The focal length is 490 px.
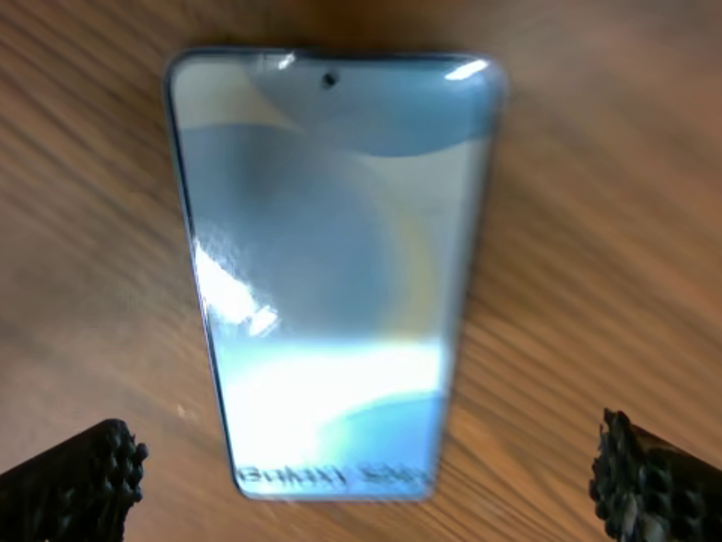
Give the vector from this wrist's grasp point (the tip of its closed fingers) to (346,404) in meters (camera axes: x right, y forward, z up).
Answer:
(-0.006, 0.066, -0.010)

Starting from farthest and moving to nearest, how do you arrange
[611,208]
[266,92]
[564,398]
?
[564,398] > [611,208] > [266,92]

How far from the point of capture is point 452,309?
0.144 meters

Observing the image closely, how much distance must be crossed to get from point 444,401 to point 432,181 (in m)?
0.079

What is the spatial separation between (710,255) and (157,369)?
0.179m

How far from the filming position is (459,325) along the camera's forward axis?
0.511ft

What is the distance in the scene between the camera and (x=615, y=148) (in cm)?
12.8

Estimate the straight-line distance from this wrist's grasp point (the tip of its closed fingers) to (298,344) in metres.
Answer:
0.058

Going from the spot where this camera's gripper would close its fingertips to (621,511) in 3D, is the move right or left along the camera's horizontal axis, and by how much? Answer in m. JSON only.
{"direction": "right", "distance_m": 0.046}

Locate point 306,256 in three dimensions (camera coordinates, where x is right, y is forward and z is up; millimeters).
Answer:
(-15, 133, 4)

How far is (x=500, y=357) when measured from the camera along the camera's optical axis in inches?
6.44

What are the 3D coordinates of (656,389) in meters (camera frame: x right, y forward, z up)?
(0.107, 0.173, -0.043)

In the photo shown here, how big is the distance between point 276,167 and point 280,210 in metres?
0.011

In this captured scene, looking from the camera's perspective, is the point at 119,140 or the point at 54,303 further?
the point at 54,303

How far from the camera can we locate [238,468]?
0.178m

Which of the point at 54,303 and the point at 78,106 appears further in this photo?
the point at 54,303

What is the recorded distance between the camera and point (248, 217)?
0.126 meters

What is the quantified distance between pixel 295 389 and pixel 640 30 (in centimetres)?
13.6

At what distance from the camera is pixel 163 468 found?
189mm

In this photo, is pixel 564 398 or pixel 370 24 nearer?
pixel 370 24

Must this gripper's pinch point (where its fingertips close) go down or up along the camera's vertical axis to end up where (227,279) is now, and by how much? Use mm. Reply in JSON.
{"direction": "up", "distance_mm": 32}

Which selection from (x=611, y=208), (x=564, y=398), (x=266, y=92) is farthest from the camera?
(x=564, y=398)

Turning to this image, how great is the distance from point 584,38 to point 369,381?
0.112 m

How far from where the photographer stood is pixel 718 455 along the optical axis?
19.2 centimetres

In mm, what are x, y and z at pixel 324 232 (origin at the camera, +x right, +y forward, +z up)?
(-10, 129, 10)

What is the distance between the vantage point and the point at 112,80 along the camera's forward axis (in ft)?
0.385
